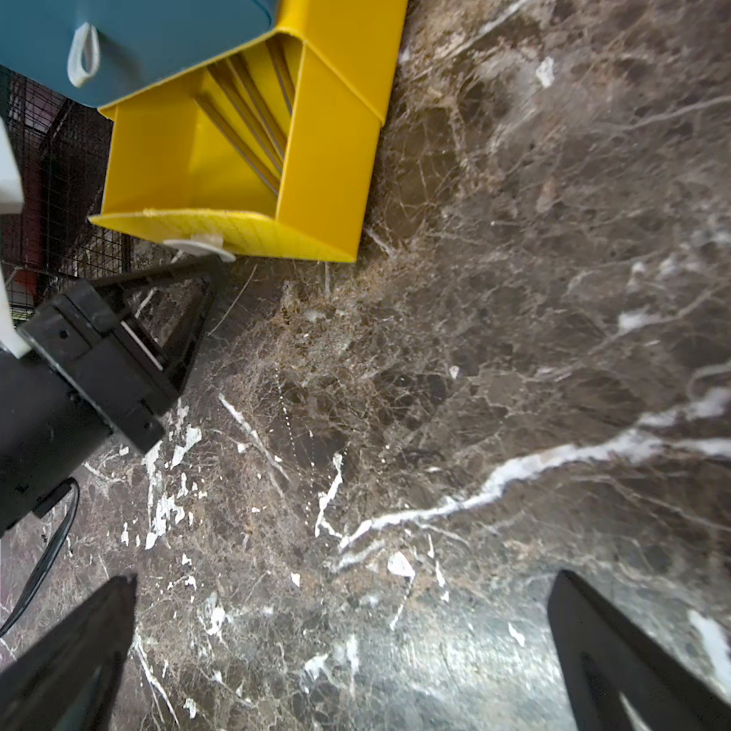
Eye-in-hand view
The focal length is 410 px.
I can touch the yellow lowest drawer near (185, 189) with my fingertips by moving 11.7 cm to the left, 6.1 cm up and 27.8 cm forward.
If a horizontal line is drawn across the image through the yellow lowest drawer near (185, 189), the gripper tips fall below it.
